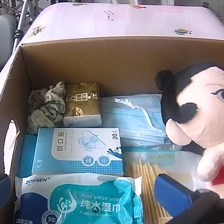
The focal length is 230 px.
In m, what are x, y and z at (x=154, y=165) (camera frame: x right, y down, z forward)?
(0.058, 0.070, 0.303)

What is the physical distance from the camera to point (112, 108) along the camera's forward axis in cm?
37.9

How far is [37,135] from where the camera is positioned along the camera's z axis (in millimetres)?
336

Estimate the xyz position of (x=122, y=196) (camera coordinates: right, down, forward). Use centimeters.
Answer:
(1.4, 9.4, 24.9)

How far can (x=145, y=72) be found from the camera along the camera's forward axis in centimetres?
39.0

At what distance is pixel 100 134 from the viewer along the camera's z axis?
31.7cm

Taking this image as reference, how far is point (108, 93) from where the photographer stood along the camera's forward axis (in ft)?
1.35

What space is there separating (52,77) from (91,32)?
14.93 inches

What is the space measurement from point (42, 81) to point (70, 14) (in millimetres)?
534

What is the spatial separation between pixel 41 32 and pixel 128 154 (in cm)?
56.5

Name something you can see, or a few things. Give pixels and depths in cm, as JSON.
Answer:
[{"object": "box", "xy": [131, 46], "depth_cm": 36.3}, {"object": "pink worktop", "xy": [127, 18], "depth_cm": 79.5}]

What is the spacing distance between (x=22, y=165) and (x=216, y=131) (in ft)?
0.83

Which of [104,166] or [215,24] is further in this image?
[215,24]

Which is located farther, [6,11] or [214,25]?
[6,11]

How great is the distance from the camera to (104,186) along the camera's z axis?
253 mm

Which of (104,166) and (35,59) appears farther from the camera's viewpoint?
(35,59)

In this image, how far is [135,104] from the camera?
0.38m

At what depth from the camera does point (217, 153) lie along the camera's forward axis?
0.832 ft
